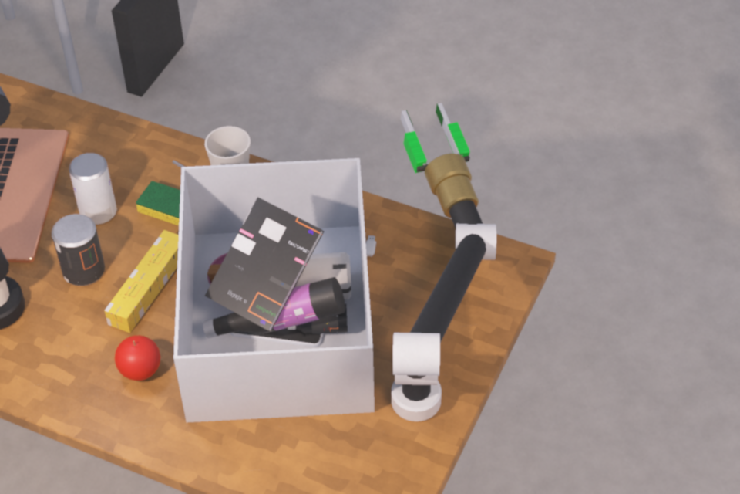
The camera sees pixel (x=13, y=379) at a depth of 2.41 m.
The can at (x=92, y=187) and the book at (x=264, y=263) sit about 0.38 m from each other.
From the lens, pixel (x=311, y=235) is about 2.36 m away.
